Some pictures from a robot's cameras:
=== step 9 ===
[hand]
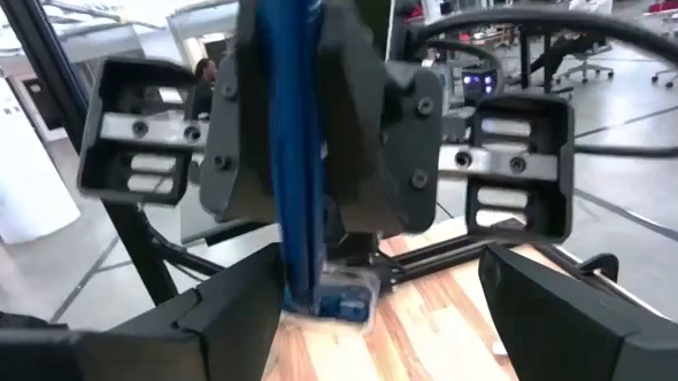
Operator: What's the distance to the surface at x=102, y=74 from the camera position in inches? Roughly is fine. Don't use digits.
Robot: Six inches
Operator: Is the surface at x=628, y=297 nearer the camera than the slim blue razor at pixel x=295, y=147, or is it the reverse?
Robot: The slim blue razor at pixel x=295, y=147
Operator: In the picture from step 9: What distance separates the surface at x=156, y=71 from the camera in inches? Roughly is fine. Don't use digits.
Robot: Six inches
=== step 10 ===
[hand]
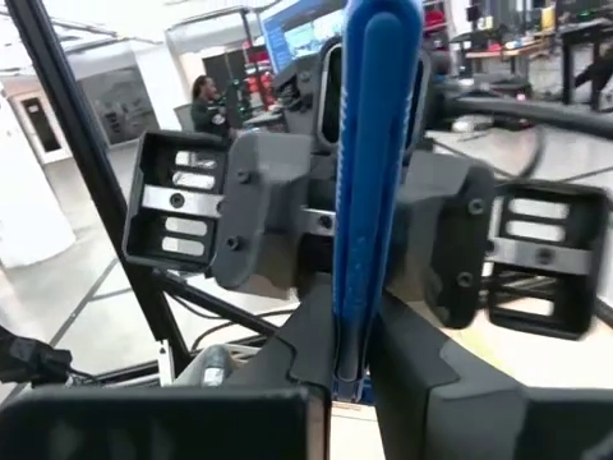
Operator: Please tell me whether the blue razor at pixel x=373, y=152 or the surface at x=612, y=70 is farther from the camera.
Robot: The surface at x=612, y=70
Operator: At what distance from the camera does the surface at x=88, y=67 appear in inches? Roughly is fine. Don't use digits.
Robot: Two hundred inches
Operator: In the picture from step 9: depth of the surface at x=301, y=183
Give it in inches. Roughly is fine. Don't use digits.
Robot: Four inches
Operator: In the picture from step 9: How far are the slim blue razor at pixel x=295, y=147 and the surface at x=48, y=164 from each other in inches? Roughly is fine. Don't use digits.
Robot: Two hundred eight inches
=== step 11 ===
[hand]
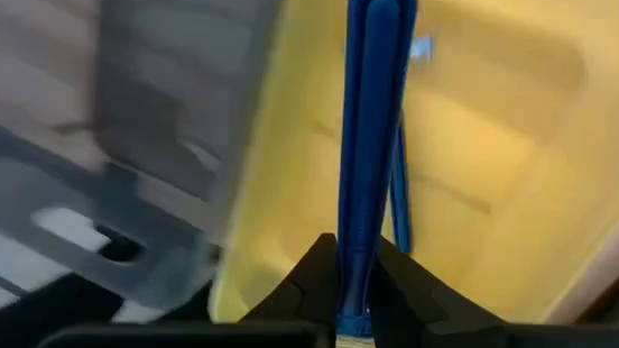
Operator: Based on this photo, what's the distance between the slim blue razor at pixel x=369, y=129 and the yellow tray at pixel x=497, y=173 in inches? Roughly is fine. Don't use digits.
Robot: Six inches
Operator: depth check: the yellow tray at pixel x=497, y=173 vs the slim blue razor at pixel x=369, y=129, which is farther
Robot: The yellow tray
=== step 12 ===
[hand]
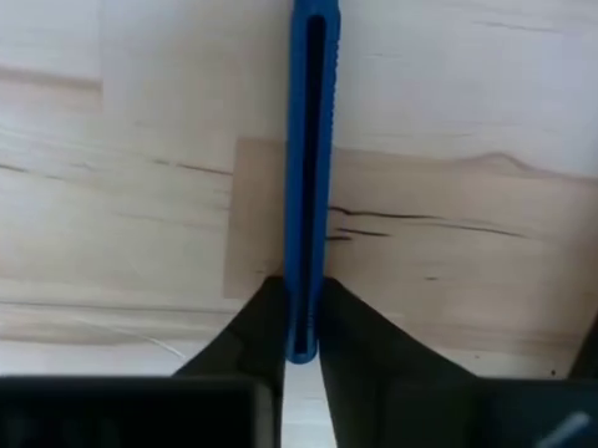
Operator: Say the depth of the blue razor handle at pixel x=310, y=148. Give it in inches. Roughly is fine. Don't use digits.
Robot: Three inches
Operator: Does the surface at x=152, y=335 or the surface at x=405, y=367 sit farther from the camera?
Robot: The surface at x=152, y=335
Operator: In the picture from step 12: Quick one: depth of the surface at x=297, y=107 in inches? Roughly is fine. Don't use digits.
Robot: Three inches
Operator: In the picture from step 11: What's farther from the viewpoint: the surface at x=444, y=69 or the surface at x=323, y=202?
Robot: The surface at x=323, y=202
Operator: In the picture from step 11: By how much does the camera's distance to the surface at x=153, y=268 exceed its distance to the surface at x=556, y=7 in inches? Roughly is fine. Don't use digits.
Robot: One inch
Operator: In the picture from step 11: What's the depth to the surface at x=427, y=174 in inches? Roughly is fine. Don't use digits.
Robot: Eight inches
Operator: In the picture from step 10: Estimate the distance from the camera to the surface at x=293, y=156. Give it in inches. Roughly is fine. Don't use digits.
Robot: Six inches
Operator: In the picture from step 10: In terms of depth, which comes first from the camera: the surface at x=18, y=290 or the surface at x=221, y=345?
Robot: The surface at x=221, y=345
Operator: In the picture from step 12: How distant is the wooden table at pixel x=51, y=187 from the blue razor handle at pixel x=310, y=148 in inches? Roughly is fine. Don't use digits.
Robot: Two inches
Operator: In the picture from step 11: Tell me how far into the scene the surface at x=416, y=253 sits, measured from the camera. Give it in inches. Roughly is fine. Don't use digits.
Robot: Eight inches
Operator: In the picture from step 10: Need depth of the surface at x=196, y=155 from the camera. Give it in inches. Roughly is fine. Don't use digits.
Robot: Seven inches
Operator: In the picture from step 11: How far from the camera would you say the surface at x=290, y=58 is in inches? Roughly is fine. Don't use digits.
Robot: Eight inches
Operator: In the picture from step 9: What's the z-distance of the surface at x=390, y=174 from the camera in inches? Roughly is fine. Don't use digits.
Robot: Five inches
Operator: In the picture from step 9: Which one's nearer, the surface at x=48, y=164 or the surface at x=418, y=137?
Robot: The surface at x=418, y=137
